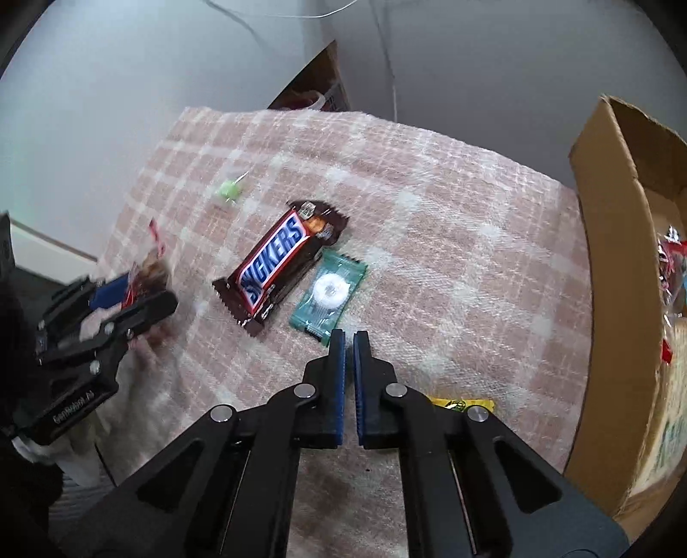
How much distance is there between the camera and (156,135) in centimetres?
24.1

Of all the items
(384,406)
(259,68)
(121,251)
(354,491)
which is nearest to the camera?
(384,406)

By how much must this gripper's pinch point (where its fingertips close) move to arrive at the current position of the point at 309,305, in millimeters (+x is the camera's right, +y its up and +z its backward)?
(-20, 18, -8)

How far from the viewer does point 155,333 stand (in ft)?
0.529

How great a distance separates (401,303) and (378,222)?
0.152 feet

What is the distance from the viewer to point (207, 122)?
0.215 meters

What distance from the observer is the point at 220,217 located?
173 mm

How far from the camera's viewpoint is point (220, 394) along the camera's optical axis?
0.452ft

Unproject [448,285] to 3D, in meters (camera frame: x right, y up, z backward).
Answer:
(0.052, -0.007, -0.126)

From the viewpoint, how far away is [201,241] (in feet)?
0.564

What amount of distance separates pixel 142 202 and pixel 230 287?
0.182m

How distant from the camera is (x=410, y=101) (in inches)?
21.28

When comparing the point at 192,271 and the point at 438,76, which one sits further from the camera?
the point at 438,76

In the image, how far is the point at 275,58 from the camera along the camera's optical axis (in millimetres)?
344

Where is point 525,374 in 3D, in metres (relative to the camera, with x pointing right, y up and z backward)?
(0.092, -0.053, -0.104)

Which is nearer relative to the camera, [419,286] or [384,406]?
[384,406]

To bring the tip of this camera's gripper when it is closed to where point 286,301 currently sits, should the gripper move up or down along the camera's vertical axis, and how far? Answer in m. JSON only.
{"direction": "up", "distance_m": 0.019}

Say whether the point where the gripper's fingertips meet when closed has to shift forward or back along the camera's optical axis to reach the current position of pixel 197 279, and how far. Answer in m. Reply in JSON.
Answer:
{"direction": "forward", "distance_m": 0.035}

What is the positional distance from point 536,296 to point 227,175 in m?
0.224

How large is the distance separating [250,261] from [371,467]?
0.419 ft

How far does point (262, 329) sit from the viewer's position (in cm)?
14.2

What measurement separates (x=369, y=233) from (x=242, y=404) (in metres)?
0.124

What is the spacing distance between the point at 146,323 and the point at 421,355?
0.499 feet

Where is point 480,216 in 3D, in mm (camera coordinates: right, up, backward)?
(75, 30, -132)

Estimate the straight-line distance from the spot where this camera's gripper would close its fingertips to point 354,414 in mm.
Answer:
38

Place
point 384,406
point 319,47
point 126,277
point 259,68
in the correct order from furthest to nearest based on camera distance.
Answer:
point 319,47 → point 259,68 → point 126,277 → point 384,406
